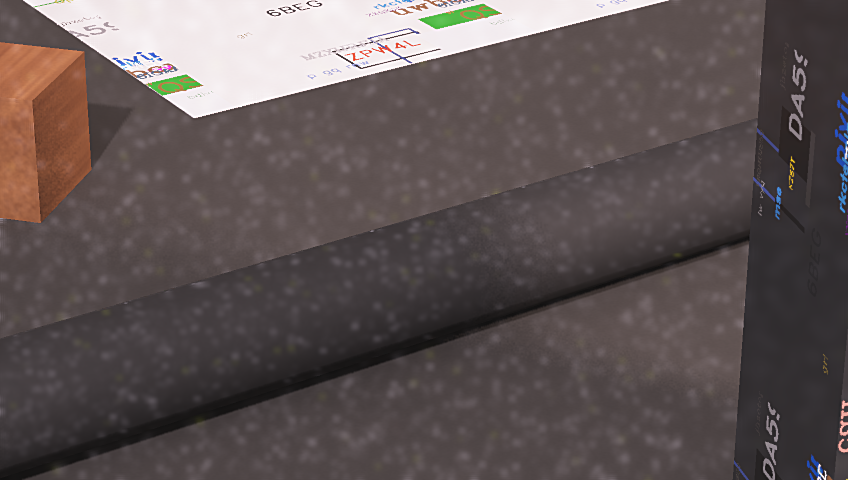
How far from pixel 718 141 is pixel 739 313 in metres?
0.041

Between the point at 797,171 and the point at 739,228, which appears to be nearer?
the point at 797,171

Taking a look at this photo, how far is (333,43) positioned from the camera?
660 millimetres

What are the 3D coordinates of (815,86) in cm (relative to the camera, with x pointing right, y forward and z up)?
(5.9, 37.4, 2.3)

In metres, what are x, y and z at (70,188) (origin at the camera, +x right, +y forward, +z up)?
(-0.082, 0.577, 0.012)

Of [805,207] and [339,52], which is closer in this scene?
[805,207]

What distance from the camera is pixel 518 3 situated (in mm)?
687

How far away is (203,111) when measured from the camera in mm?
619

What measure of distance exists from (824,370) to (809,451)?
1.6 cm

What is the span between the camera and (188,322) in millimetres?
471

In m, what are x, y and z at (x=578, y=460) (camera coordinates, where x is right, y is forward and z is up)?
(0.029, 0.471, -0.042)

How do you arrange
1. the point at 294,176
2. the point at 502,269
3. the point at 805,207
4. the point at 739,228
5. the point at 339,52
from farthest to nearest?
the point at 339,52 → the point at 294,176 → the point at 739,228 → the point at 502,269 → the point at 805,207

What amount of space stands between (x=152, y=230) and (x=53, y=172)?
0.090ft

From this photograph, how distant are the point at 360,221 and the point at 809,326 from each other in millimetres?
192

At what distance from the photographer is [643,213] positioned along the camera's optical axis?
1.718ft

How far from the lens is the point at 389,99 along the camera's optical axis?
62.7 cm

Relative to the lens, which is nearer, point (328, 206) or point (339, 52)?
point (328, 206)

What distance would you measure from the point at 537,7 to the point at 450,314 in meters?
0.201

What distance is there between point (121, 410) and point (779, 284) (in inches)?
5.23

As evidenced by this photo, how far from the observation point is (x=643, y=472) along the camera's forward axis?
0.468 m

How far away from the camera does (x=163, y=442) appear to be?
0.477m

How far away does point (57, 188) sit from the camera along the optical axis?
22.41 inches

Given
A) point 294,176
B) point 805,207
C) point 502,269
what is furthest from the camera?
point 294,176
